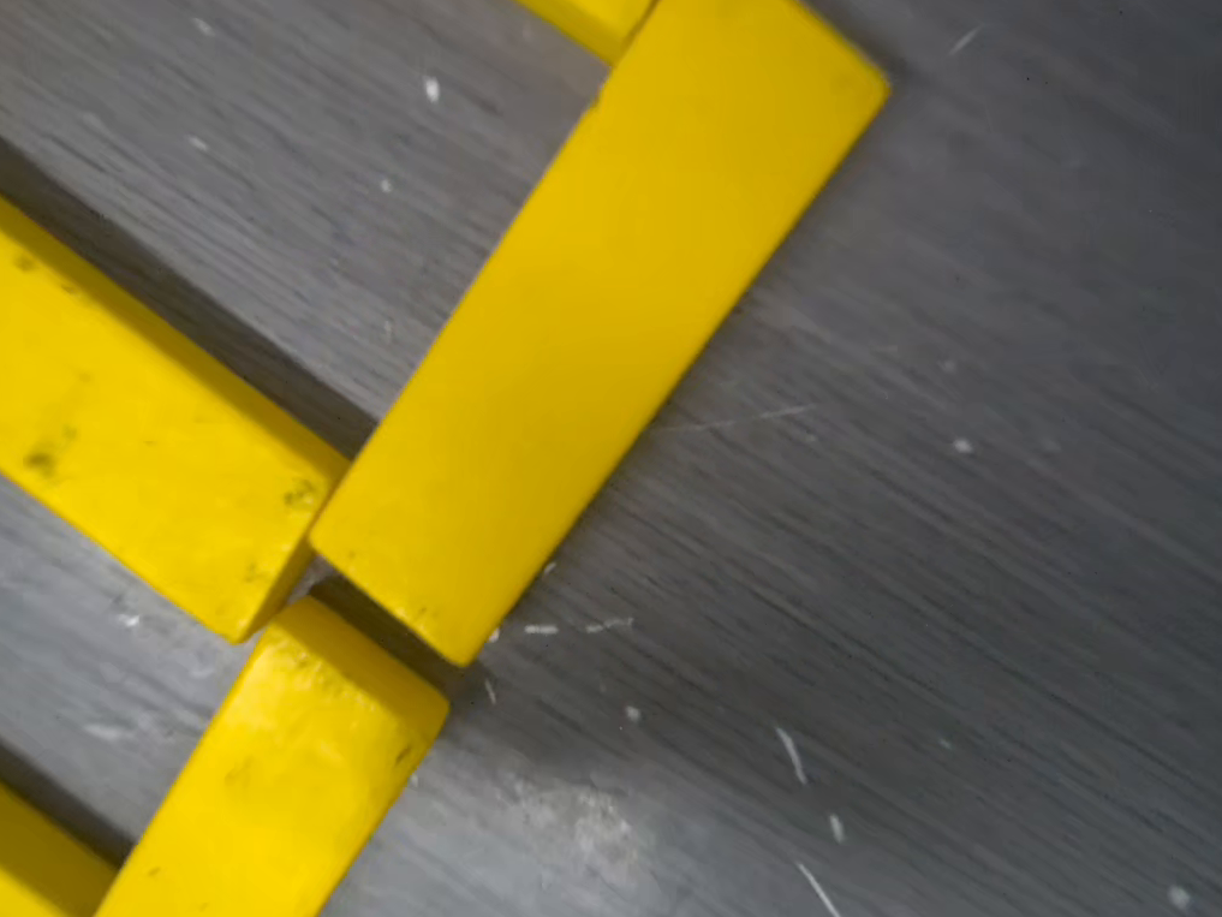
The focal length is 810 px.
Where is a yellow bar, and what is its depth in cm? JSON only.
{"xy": [725, 120], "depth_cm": 9.6}
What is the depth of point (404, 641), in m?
0.12
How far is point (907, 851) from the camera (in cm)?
11.9
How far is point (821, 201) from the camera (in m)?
0.11
